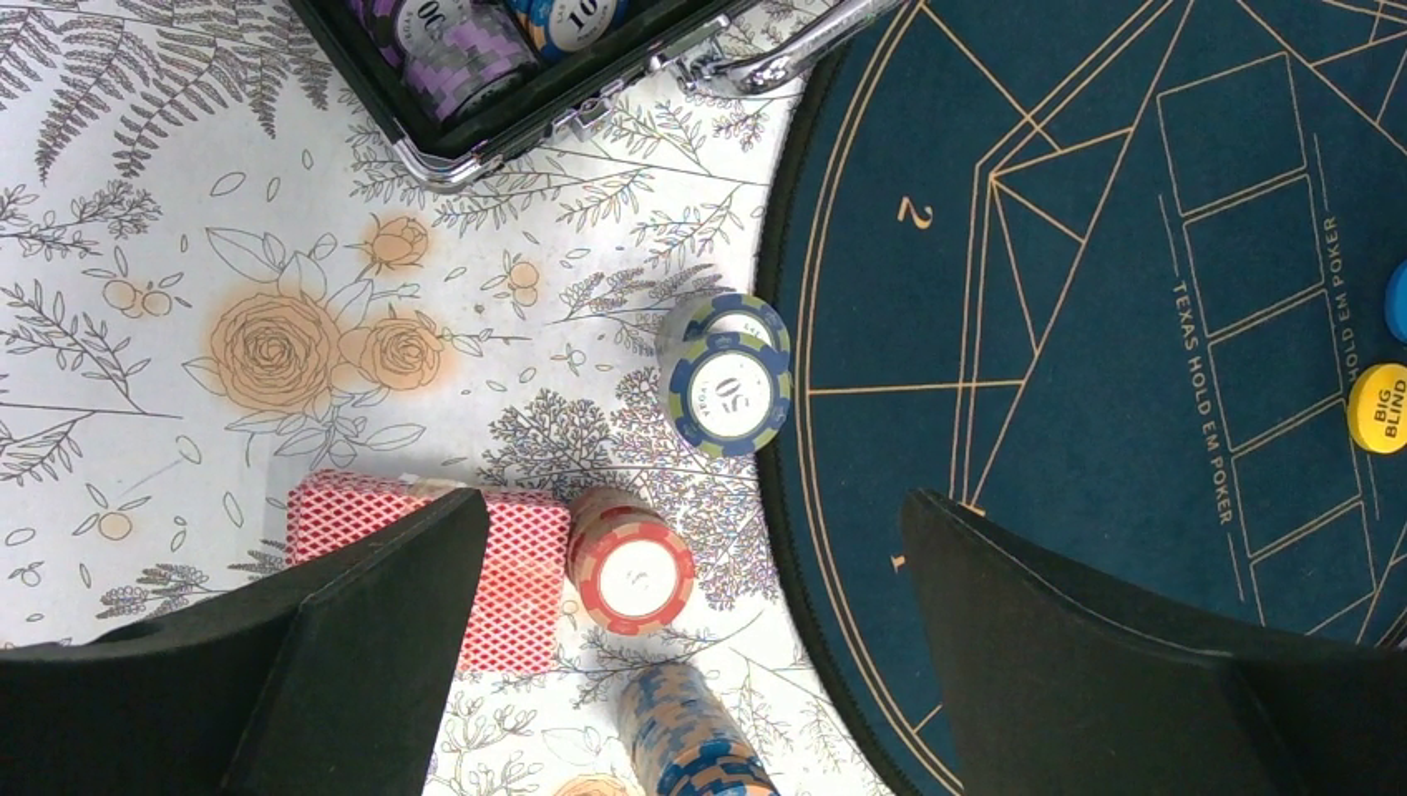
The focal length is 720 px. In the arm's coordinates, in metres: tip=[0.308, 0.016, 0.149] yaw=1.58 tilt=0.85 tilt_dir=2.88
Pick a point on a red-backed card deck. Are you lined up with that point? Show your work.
Red-backed card deck: at (344, 504)
Where the gripper would land, going straight down: (597, 432)
Offset right in the picture ≈ -0.088 m
Offset up in the picture ≈ -0.020 m
Picture right, in the arm's axes = (cos(yaw), sin(yaw)) = (cos(1.58), sin(1.58)) = (-0.009, 1.000)
Picture up, in the arm's axes = (-sin(yaw), cos(yaw)) = (-1.000, -0.009)
Move = offset right × picture right + offset up × picture up = -0.088 × (-0.009, 1.000) + (-0.020) × (-1.000, -0.009) = (0.021, -0.088) m
Goal = tip + move = (0.308, 0.016) + (0.021, -0.088) = (0.329, -0.072) m
Length of the move = √(0.021² + (-0.088)²) = 0.090 m
Lined up (within 0.02 m)? 0.090 ≥ 0.02, so no
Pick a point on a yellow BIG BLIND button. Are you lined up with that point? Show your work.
Yellow BIG BLIND button: at (1369, 430)
Where the gripper would land, going straight down: (597, 432)
Offset right in the picture ≈ 0.428 m
Offset up in the picture ≈ -0.008 m
Picture right, in the arm's axes = (cos(yaw), sin(yaw)) = (cos(1.58), sin(1.58)) = (-0.009, 1.000)
Picture up, in the arm's axes = (-sin(yaw), cos(yaw)) = (-1.000, -0.009)
Move = offset right × picture right + offset up × picture up = 0.428 × (-0.009, 1.000) + (-0.008) × (-1.000, -0.009) = (0.004, 0.428) m
Goal = tip + move = (0.308, 0.016) + (0.004, 0.428) = (0.312, 0.444) m
Length of the move = √(0.004² + 0.428²) = 0.428 m
Lined up (within 0.02 m)? 0.428 ≥ 0.02, so no
